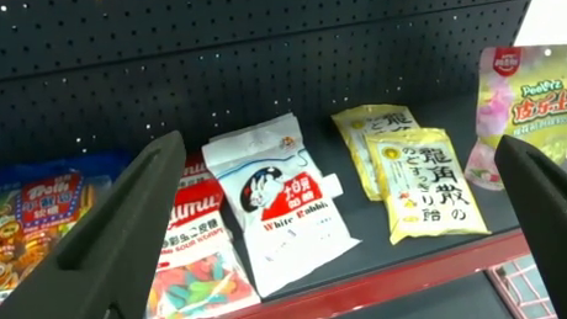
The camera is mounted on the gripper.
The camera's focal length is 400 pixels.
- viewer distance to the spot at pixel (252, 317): 18.6 in
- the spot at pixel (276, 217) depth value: 20.1 in
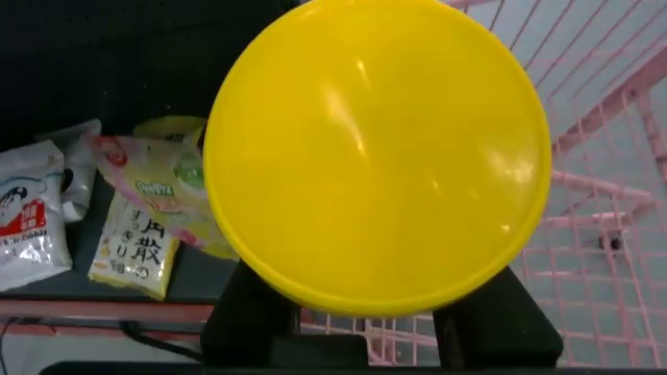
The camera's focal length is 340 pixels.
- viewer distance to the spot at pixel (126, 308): 18.9 in
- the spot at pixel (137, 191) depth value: 13.9 in
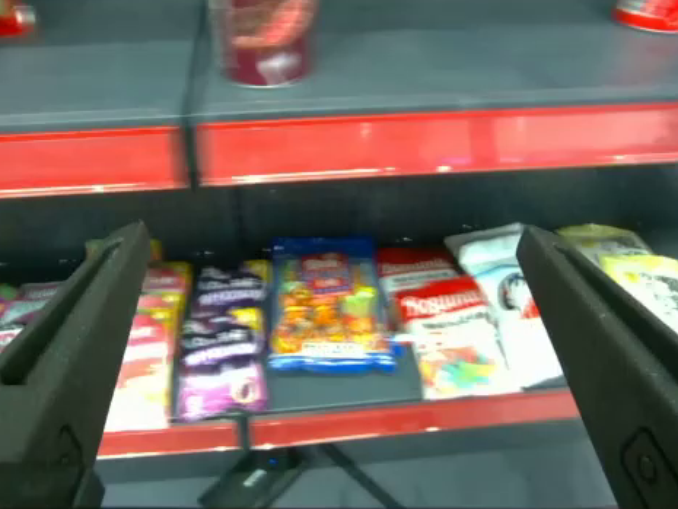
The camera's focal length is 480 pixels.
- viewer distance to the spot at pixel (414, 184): 29.5 in
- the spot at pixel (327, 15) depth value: 17.9 in
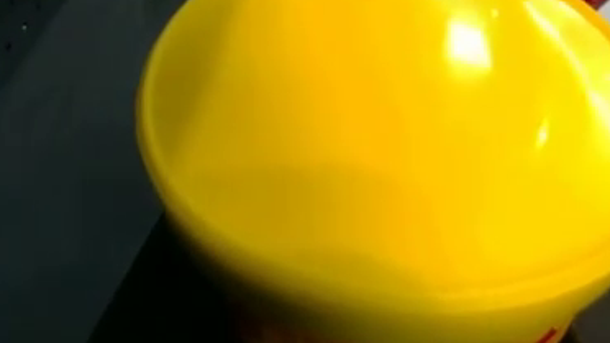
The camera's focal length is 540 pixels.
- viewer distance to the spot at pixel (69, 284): 11.3 in
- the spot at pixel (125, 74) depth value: 15.6 in
